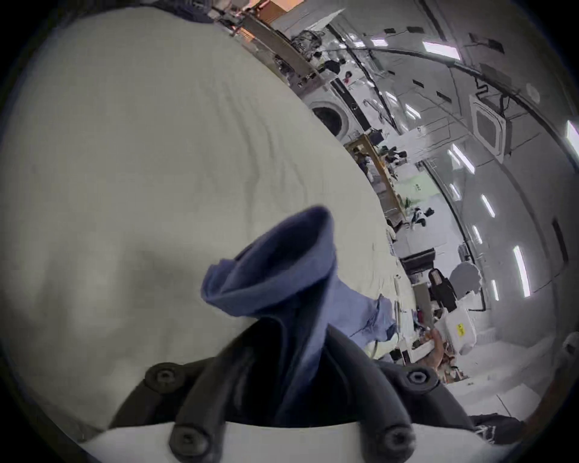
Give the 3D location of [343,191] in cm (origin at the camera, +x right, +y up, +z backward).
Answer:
(18.8, 14.2, -57.9)

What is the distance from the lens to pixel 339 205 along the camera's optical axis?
49.9cm

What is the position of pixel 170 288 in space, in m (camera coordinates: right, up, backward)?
(-0.103, -0.049, -0.120)

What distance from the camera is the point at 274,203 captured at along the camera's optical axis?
26.7cm

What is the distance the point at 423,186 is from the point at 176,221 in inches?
238.38

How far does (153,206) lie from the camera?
12.6 cm

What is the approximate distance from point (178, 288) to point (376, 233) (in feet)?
2.78

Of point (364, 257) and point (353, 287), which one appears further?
point (364, 257)

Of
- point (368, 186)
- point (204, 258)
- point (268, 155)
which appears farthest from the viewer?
point (368, 186)

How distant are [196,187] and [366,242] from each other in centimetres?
59.4

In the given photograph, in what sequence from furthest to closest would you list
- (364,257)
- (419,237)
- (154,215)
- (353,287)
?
(419,237) > (364,257) > (353,287) > (154,215)

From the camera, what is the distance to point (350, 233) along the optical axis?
49.3 centimetres

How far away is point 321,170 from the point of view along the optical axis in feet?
1.62

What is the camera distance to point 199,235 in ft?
0.52

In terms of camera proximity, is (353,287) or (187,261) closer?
(187,261)

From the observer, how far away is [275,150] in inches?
12.76

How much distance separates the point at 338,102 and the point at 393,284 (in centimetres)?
138.7

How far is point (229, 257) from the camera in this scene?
177mm

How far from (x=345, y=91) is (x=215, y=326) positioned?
1588 millimetres

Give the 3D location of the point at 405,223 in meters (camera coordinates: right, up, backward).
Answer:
(2.912, 0.222, -3.692)

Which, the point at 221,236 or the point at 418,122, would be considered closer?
the point at 221,236

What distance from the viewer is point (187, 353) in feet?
0.36

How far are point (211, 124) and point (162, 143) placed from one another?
0.302ft
